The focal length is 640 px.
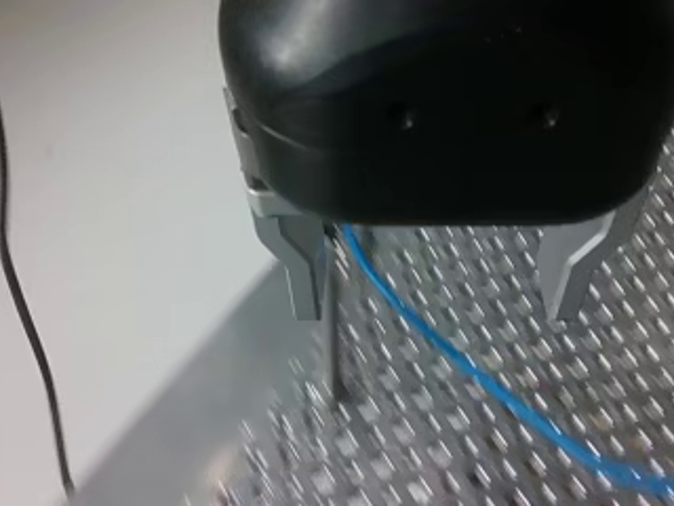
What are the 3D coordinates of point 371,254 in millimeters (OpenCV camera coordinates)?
(20, 1, 374)

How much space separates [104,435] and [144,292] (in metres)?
0.084

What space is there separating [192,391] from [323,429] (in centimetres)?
6.9

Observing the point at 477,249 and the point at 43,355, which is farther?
the point at 477,249

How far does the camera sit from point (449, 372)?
0.328 metres

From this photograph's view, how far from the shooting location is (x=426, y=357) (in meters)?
0.333

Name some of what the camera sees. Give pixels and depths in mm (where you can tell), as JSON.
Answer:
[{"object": "thin post", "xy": [331, 342], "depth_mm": 288}, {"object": "cable", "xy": [441, 348]}, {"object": "black wire", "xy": [11, 266]}]

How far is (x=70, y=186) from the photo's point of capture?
414 millimetres

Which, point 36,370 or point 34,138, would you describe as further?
point 34,138

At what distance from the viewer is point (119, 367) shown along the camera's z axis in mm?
334

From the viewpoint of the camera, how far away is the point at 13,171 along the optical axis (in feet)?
1.372

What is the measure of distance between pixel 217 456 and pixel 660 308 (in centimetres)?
25.1

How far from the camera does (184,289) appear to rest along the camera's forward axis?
0.365 m

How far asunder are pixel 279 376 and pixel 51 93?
0.909 ft

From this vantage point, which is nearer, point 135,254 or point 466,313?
point 466,313

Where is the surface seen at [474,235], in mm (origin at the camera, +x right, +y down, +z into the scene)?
(83, -11, 382)

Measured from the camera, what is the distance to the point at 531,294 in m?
0.357

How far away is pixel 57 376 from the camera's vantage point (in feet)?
1.096
